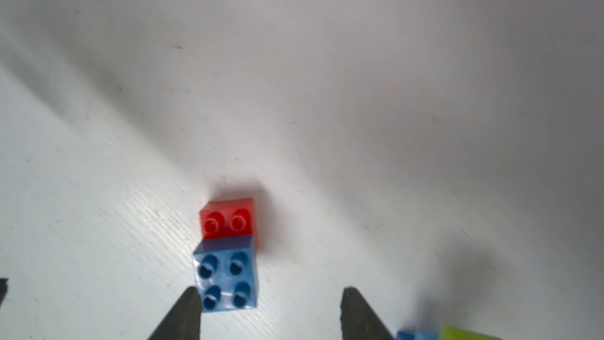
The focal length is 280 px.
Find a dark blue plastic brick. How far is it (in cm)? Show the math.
Pixel: (224, 258)
Opposite edges: (195, 276), (255, 271)
Apparent size = sqrt((255 - 195)**2 + (276 - 271)**2) = 60 px
True size ~ 3.2 cm
Distance = focal length * true size / apparent size = 280 * 3.2 / 60 = 14.9 cm
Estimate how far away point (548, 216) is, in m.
0.176
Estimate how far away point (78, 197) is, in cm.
18.3
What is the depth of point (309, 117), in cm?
17.4
